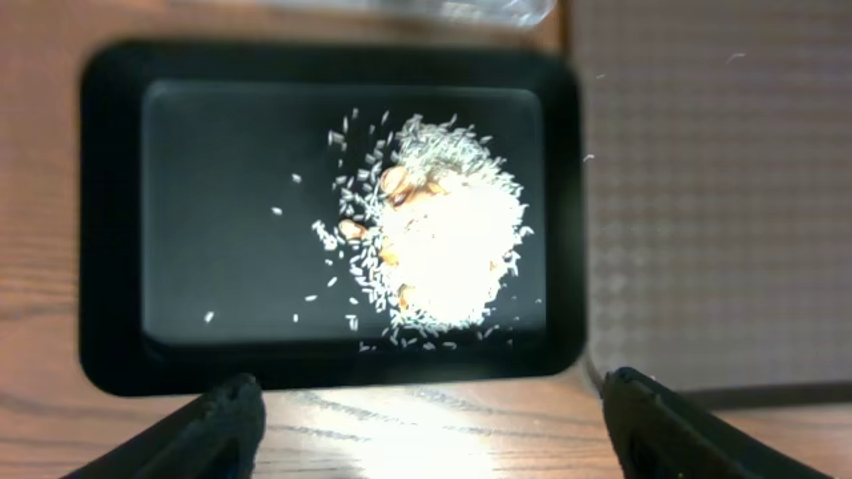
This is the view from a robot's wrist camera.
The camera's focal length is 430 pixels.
How wide does the black tray at (120, 266) measure? Use metres. Tell me briefly.
=> Somewhere near 0.271 m.
